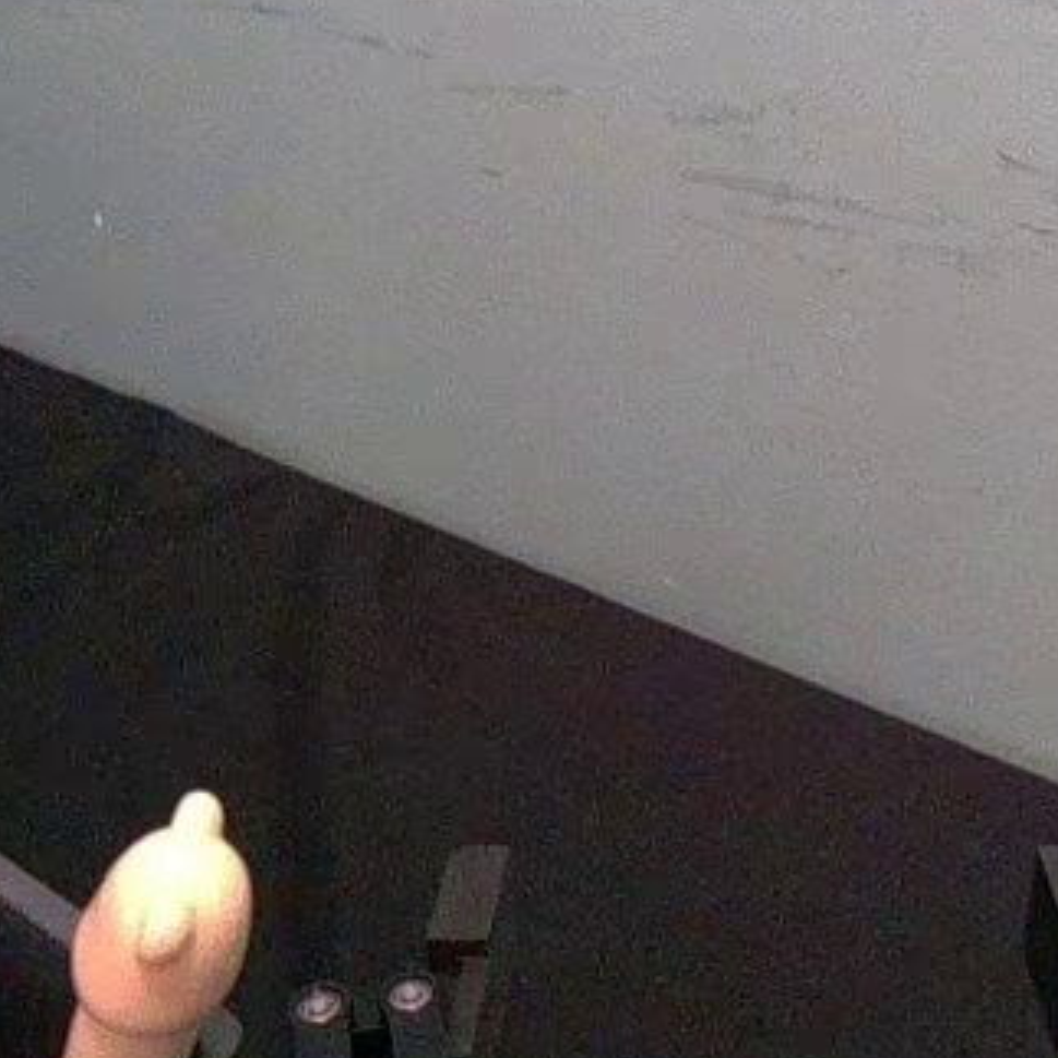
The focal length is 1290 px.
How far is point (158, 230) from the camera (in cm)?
52.4
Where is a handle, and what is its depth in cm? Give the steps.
Location: (149, 994)
Endpoints: (73, 982), (200, 1035)
Span in pixels = √((200 - 73)² + (1035 - 982)²) = 138 px
Actual span ≈ 1.4 cm
Depth = focal length · actual span / span in pixels = 1290 · 1.4 / 138 = 13.1 cm
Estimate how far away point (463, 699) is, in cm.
40.6
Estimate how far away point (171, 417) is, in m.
0.547
